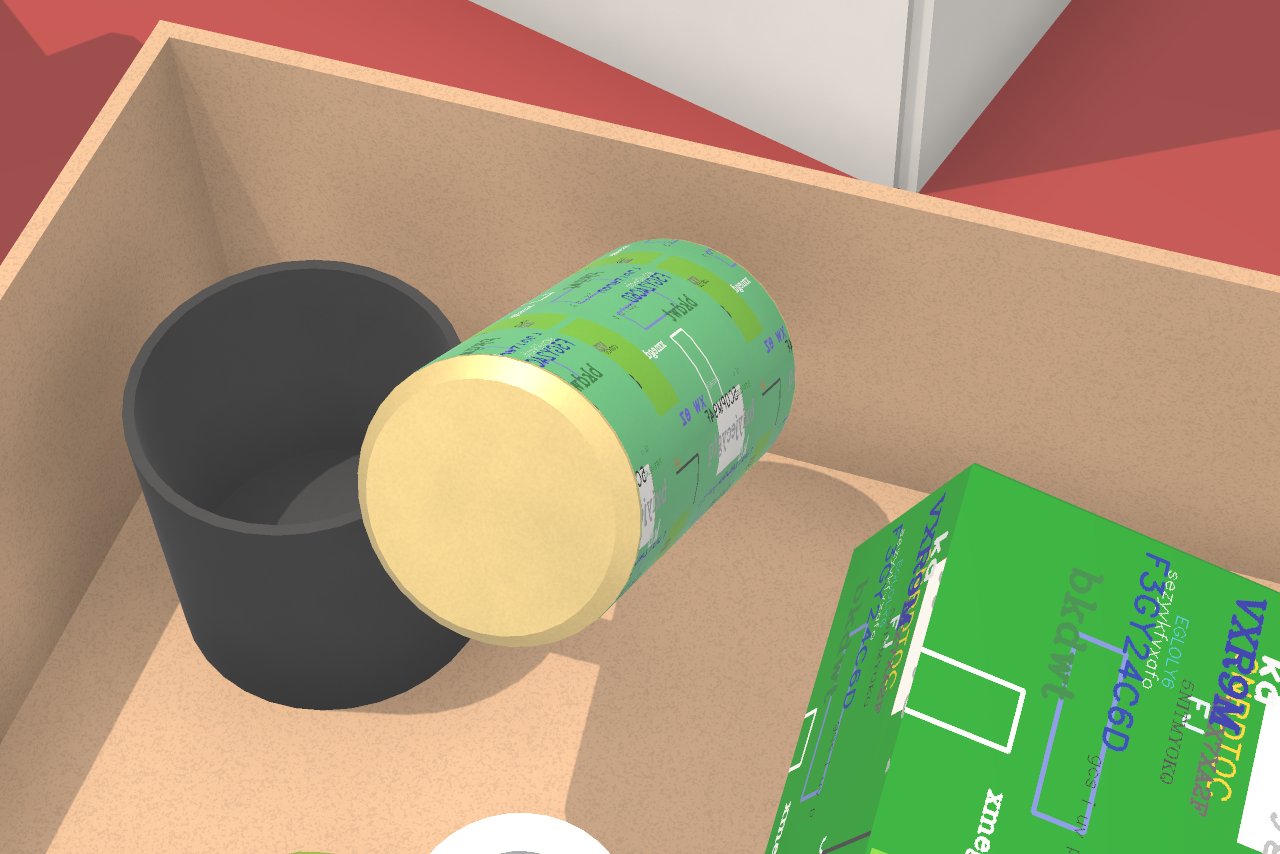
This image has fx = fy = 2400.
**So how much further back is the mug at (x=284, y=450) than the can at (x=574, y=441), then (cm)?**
18.8

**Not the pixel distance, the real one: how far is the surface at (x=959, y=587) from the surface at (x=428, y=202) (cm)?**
22.3

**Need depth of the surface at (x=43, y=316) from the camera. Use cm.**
60.5

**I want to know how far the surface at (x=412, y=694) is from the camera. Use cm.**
64.8

